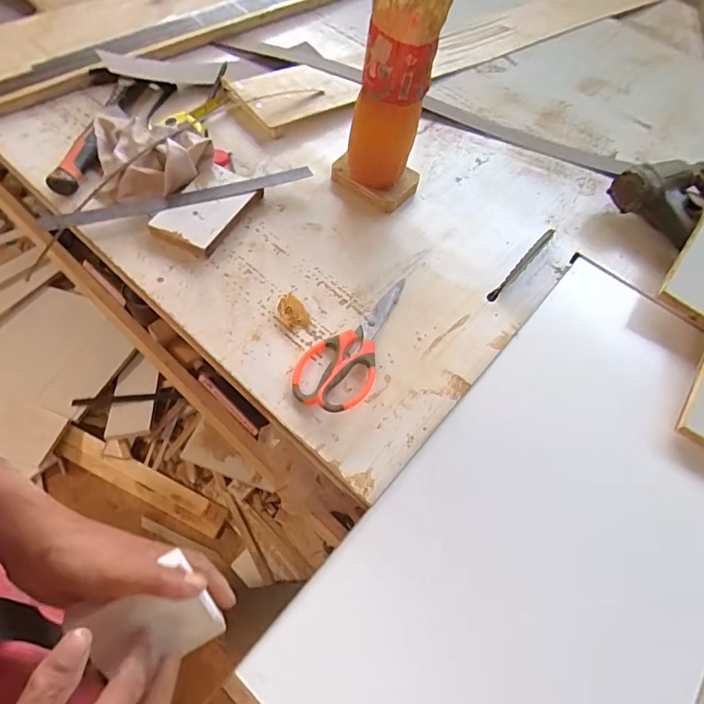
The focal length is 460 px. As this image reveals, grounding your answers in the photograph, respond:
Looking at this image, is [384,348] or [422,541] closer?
[422,541]

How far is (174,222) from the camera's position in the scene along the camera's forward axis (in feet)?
1.780

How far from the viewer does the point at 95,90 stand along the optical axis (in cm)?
66.9

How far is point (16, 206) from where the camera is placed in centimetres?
82.3

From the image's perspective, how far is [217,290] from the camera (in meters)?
0.536

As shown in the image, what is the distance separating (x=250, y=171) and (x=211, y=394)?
32.4 cm

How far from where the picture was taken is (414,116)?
0.538 metres

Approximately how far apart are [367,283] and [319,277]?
0.194ft

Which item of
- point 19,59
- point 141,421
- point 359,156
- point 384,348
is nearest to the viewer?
point 384,348

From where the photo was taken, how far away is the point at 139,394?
3.852 feet

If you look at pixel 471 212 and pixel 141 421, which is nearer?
pixel 471 212

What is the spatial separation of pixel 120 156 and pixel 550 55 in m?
0.850

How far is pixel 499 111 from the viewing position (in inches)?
30.66

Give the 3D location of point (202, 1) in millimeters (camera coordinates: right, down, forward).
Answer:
(-266, -625, 816)

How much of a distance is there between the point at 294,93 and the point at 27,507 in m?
0.649

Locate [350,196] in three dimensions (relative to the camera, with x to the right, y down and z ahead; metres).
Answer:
(-0.001, -0.214, 0.632)

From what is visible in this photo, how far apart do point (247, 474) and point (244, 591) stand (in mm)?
260

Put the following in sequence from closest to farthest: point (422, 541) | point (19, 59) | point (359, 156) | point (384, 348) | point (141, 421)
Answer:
point (422, 541) < point (384, 348) < point (359, 156) < point (19, 59) < point (141, 421)

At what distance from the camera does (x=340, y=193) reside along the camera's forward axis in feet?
2.087

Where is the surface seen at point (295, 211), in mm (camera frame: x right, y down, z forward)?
(-74, -185, 603)

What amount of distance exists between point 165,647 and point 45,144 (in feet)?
2.125

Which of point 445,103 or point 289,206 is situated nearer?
point 289,206

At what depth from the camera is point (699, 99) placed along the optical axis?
90.9 cm
